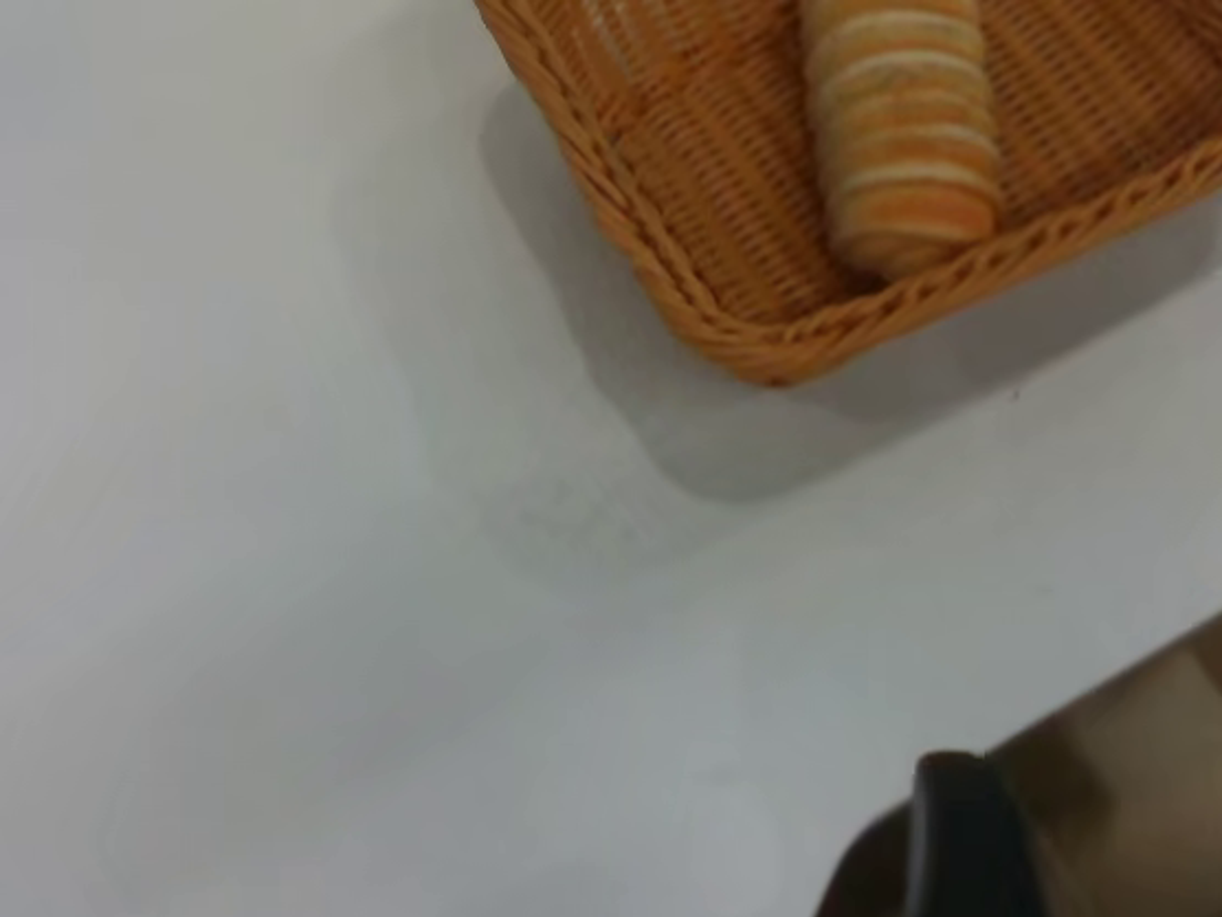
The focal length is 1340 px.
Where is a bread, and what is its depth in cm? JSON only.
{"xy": [897, 133], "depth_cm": 45.6}
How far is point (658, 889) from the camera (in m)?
0.42
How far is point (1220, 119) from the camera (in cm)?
50.9
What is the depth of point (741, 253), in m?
0.49
